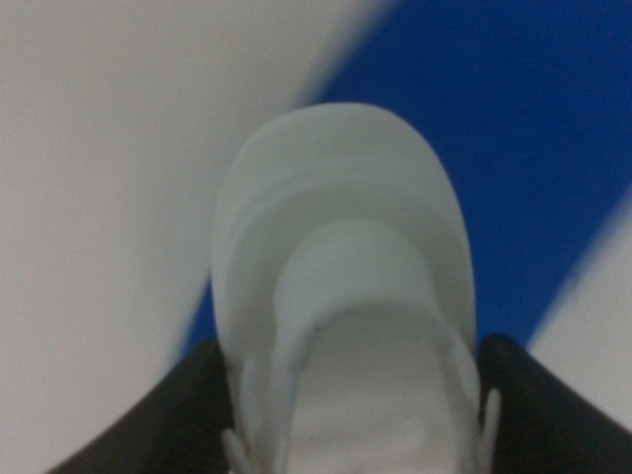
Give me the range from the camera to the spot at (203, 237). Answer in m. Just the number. 0.192
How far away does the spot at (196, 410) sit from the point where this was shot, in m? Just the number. 0.099
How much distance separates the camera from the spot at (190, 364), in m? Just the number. 0.108
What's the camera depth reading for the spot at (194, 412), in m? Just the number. 0.097
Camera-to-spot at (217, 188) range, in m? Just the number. 0.186
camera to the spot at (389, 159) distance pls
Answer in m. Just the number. 0.169
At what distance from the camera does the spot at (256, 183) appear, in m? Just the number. 0.170
